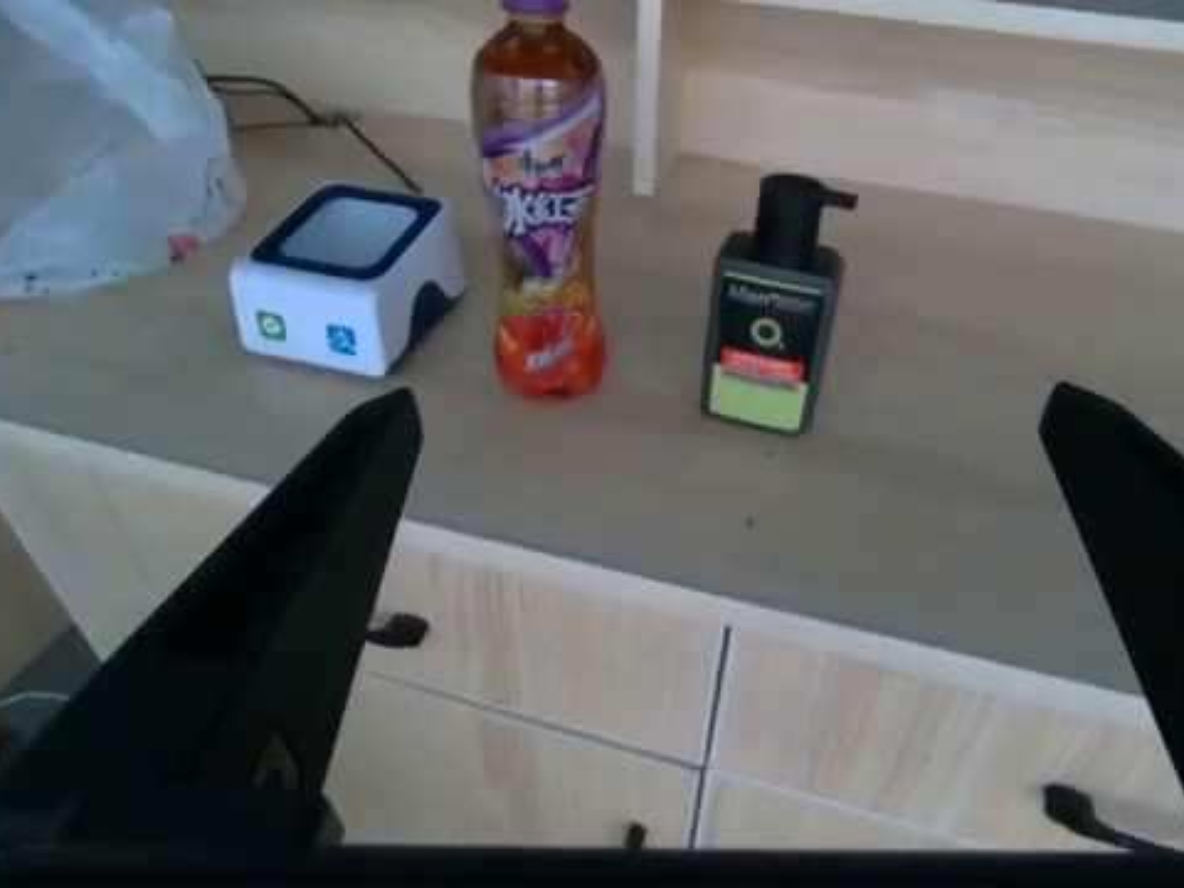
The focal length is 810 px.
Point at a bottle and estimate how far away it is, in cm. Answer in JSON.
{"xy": [543, 223], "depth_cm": 38.4}
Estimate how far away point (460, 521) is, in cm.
38.3
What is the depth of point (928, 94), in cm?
66.0
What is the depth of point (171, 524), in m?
0.44
